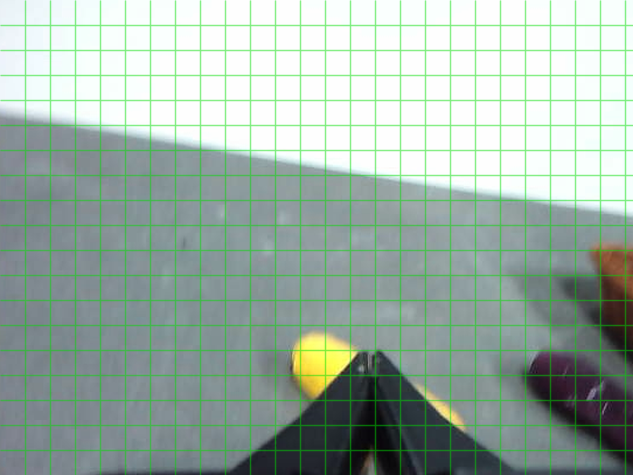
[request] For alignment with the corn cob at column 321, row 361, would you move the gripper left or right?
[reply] Relative to the gripper, the corn cob at column 321, row 361 is on the left.
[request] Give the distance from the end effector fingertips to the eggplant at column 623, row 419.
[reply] The straight-line distance between the gripper tips and the eggplant at column 623, row 419 is 30 centimeters.
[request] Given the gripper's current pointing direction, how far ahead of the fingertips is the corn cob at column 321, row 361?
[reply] To be level with the corn cob at column 321, row 361, the gripper must still advance 19 centimeters.
